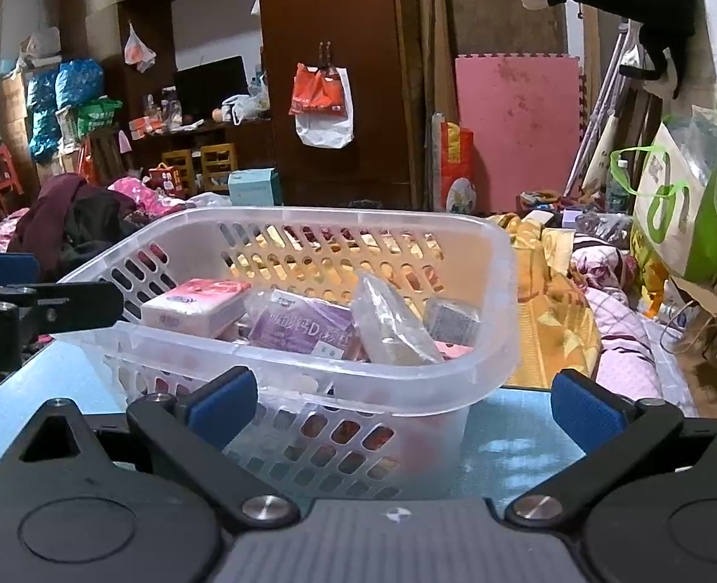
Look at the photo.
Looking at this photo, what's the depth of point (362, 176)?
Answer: About 246 cm.
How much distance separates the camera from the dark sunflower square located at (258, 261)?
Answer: Not visible.
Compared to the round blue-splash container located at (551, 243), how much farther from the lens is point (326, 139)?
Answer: Not in view.
